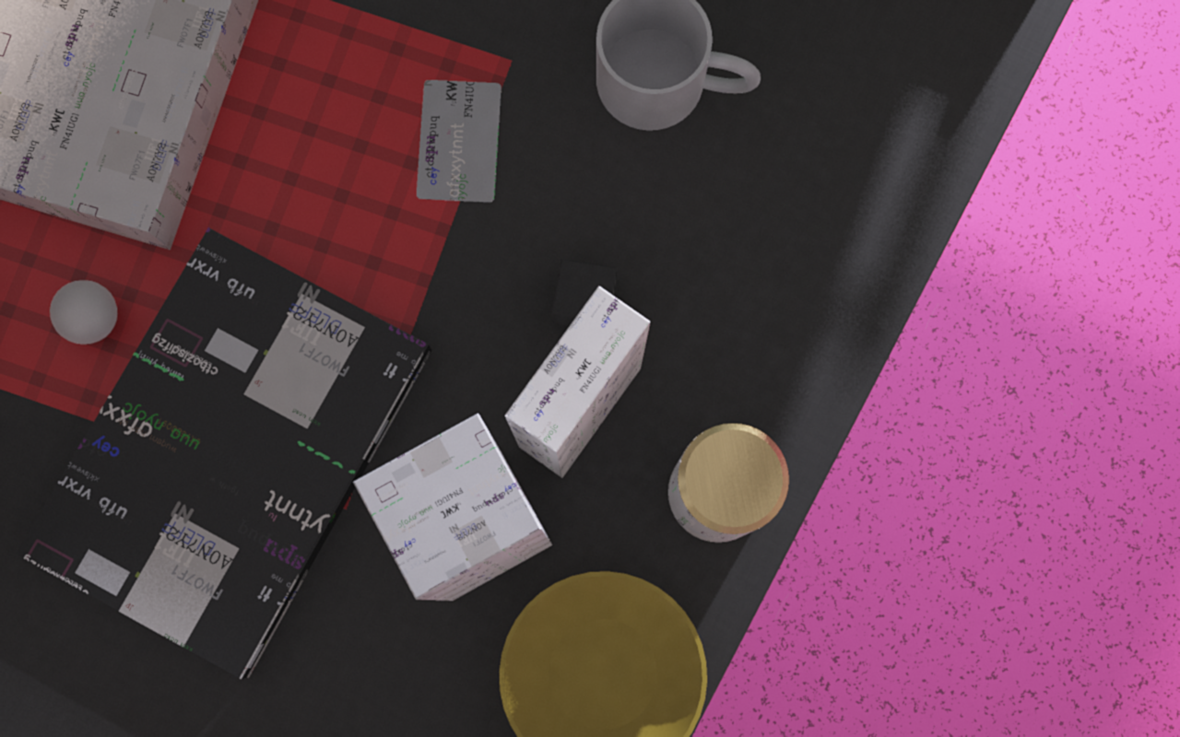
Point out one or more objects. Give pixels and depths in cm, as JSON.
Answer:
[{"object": "ball", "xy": [83, 311], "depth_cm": 99.3}, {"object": "card", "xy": [458, 141], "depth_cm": 105.3}]

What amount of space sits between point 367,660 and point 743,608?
252 mm

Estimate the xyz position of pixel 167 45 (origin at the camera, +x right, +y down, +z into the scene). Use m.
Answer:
(-0.283, -0.216, 1.012)

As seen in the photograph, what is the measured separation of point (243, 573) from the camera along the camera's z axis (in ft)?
3.229

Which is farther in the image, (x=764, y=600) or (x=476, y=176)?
(x=764, y=600)

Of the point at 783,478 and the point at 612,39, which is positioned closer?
the point at 783,478

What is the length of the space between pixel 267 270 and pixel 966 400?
92.1cm

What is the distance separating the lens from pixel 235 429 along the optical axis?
0.999 m

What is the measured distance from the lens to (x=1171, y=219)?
1707 mm

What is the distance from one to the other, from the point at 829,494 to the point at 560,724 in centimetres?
73.7

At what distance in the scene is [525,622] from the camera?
97.6 cm

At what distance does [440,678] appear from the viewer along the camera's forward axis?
3.274ft

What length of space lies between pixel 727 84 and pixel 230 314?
14.61 inches

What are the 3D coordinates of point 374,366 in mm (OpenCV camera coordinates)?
(-143, -2, 1005)

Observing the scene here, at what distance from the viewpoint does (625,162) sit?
105.2 cm

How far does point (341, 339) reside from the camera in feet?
3.308

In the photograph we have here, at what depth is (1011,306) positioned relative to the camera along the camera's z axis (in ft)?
5.551
